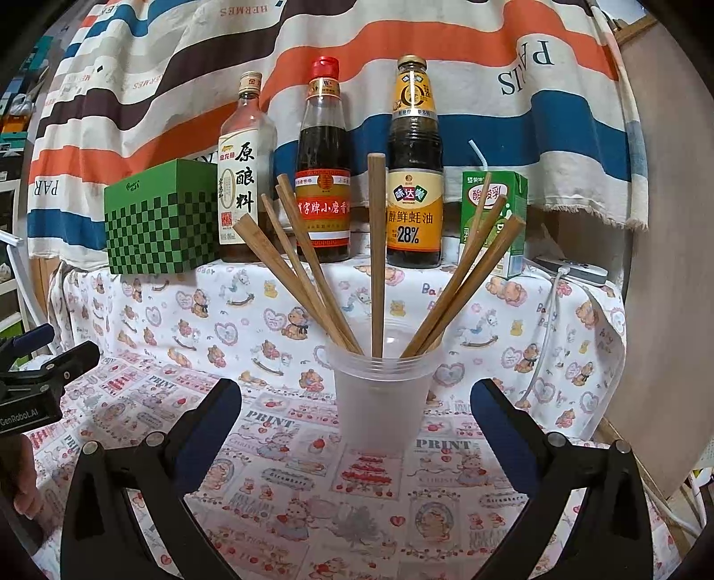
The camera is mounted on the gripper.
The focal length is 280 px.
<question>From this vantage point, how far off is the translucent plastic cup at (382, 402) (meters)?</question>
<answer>Approximately 0.191 meters.</answer>
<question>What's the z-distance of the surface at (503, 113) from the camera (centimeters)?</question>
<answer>23.7 centimeters, roughly.</answer>
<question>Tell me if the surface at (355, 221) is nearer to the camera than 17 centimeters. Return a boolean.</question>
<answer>False</answer>
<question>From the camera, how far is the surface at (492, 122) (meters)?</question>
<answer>0.244 meters, roughly.</answer>
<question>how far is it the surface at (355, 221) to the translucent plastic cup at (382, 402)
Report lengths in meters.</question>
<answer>approx 0.253 meters</answer>
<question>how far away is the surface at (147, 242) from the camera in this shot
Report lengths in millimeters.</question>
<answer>About 258 millimeters.</answer>
